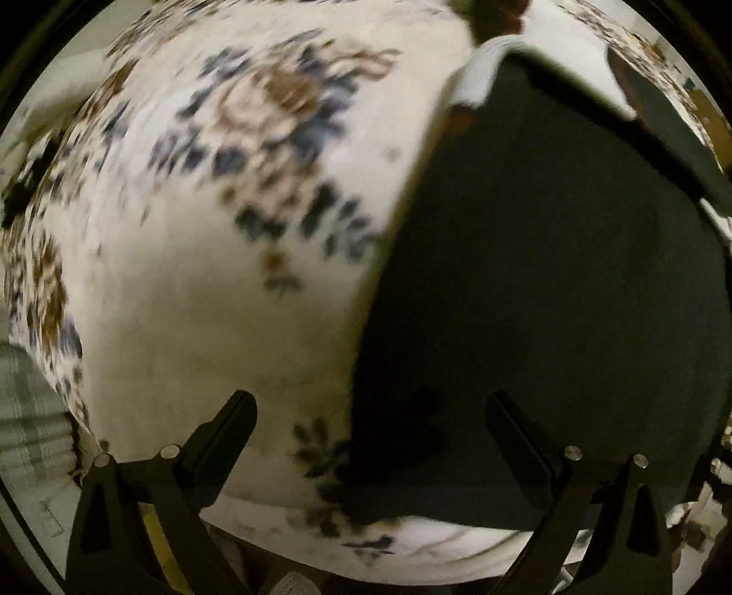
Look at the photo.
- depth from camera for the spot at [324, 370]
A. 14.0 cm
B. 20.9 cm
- A
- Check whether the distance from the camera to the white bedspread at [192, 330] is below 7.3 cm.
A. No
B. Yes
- A
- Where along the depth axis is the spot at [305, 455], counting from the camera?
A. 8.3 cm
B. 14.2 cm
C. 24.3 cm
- B
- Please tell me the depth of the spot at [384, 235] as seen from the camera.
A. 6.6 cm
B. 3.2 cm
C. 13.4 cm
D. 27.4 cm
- C
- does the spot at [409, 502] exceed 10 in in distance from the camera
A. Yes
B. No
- B
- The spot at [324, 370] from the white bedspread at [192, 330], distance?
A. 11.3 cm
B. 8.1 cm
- B
